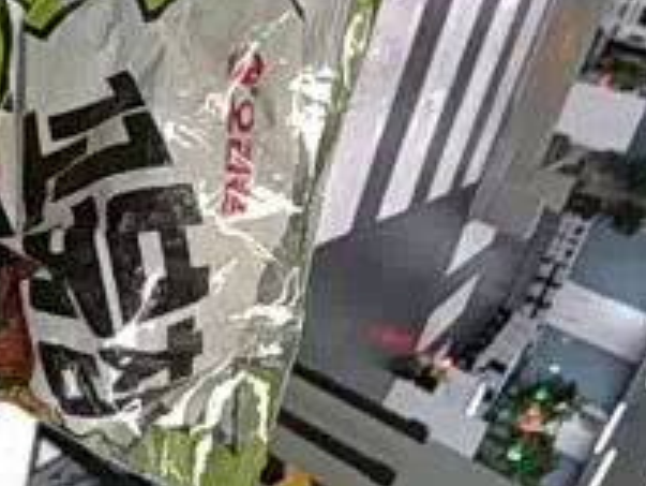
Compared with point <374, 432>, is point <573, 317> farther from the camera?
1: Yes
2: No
1
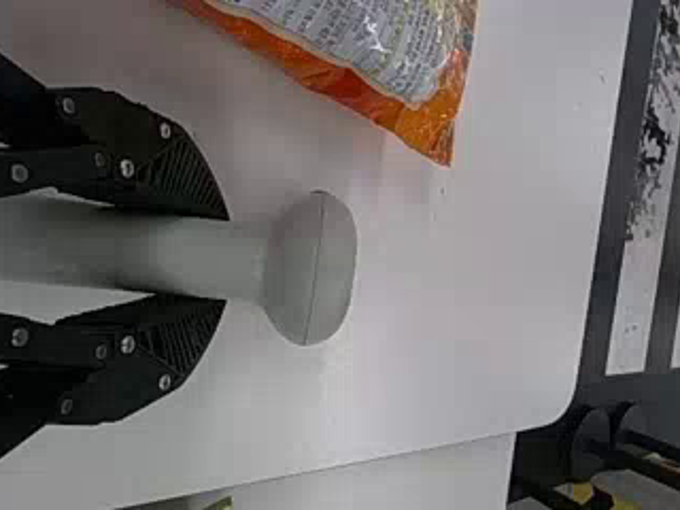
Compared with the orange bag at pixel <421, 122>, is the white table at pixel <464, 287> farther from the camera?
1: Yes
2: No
1
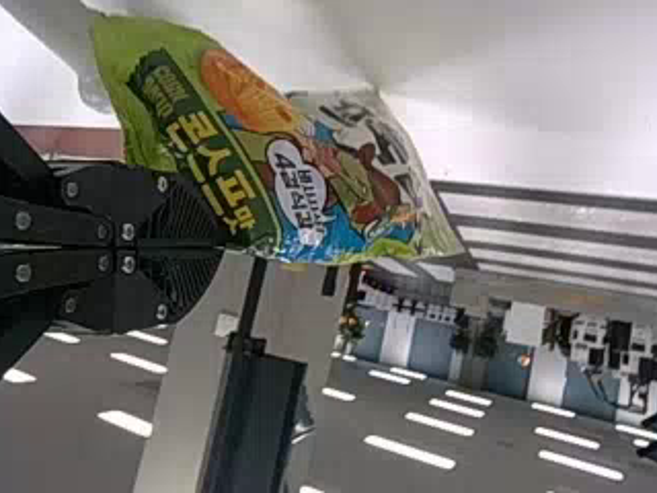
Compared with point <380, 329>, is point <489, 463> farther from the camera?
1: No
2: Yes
1
